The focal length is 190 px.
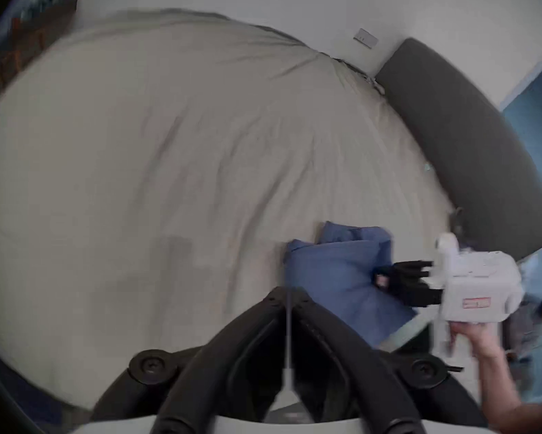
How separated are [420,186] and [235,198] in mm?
683

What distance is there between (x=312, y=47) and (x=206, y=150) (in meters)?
1.25

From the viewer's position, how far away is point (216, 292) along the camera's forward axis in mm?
208

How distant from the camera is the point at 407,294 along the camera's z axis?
209 mm

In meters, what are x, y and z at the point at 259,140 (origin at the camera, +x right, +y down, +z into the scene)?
(-0.023, -0.138, 0.335)

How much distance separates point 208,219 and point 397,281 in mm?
274

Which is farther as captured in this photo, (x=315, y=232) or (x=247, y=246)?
(x=315, y=232)

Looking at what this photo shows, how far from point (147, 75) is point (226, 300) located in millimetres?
471

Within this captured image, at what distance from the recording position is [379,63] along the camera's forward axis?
982 mm

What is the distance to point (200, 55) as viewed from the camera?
0.40 metres

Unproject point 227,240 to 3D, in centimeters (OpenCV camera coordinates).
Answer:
(-5.5, 2.9, 24.0)

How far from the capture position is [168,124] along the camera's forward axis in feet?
0.90

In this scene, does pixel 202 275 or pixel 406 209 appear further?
pixel 406 209

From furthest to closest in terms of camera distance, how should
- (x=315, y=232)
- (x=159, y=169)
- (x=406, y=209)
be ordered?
1. (x=406, y=209)
2. (x=315, y=232)
3. (x=159, y=169)

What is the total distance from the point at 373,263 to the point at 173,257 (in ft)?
0.93

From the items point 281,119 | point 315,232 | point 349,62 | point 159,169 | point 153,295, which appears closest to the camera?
point 153,295

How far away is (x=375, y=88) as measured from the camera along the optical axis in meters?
1.02

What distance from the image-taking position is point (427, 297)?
0.18m

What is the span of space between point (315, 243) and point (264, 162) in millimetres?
155

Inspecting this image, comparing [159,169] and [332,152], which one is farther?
[332,152]

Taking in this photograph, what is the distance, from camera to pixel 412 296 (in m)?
0.20

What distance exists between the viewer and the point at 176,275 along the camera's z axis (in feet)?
0.65

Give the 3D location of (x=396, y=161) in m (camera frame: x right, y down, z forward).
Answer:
(0.431, -0.190, 0.562)
